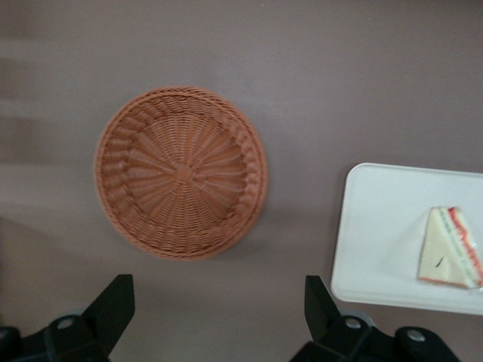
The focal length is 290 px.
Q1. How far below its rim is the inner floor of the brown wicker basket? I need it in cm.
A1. 4.9

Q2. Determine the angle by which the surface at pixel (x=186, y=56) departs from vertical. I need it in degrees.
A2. 90

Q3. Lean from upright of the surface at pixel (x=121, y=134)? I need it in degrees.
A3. 32

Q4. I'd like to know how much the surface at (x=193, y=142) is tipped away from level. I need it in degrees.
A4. 3

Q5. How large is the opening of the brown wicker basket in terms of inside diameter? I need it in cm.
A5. 27.4

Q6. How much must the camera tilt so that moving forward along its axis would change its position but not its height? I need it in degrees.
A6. 83

